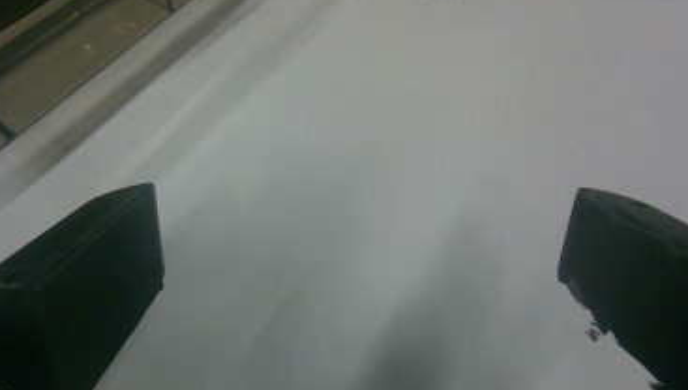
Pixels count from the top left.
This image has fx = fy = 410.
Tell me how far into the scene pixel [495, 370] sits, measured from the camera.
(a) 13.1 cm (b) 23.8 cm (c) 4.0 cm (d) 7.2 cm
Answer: (a) 13.1 cm
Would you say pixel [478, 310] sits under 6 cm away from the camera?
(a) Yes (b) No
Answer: (b) No
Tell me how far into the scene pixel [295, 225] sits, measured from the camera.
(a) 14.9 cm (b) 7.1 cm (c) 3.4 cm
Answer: (a) 14.9 cm
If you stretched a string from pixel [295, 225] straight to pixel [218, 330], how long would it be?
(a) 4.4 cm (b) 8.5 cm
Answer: (a) 4.4 cm
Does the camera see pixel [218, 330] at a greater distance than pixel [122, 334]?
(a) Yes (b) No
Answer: (a) Yes
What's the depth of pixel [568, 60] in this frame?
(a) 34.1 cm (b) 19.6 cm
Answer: (b) 19.6 cm
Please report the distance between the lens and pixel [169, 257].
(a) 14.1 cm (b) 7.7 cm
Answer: (a) 14.1 cm
